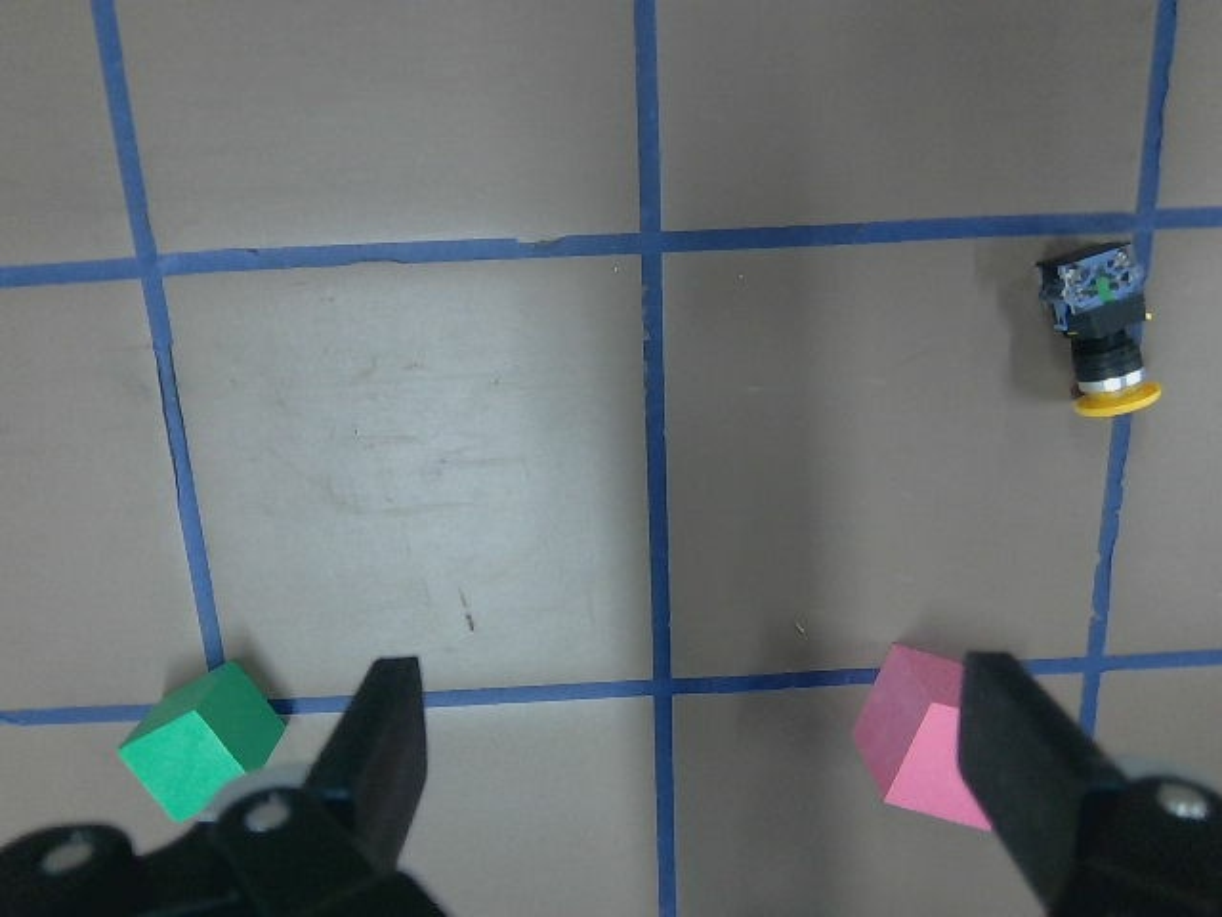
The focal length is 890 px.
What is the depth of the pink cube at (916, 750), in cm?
44.0
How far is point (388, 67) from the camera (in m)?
0.402
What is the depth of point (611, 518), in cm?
46.2
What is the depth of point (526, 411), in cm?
44.6
